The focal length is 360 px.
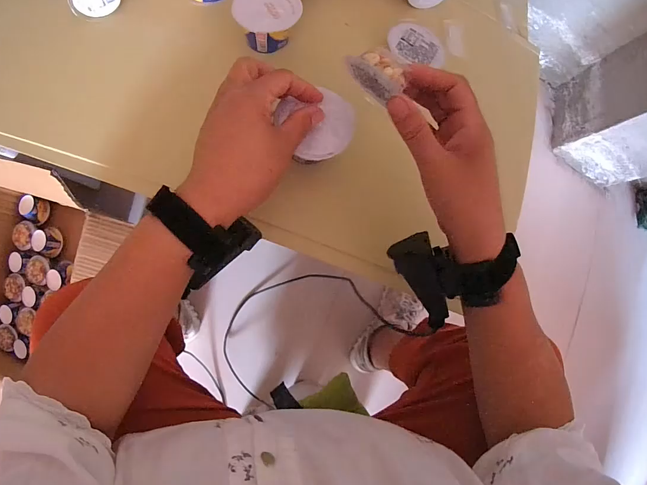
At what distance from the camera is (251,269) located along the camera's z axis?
767 millimetres

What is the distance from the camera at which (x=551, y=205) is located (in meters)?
0.926

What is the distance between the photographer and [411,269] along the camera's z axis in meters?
0.303

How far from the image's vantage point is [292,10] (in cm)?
31.5

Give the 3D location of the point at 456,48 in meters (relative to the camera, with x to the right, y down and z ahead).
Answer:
(0.179, -0.253, 0.403)

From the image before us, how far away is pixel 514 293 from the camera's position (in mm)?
255

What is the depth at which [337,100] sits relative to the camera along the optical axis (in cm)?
31.2

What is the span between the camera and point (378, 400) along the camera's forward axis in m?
0.773

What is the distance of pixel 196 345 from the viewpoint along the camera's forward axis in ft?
2.375

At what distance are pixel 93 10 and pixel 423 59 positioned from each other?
1.363ft

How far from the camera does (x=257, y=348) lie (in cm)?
75.1

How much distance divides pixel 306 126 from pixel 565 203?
3.336 ft

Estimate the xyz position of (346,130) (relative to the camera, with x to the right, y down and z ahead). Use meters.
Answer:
(0.022, -0.100, 0.315)

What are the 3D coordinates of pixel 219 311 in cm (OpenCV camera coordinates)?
(-22.4, 14.8, 75.3)
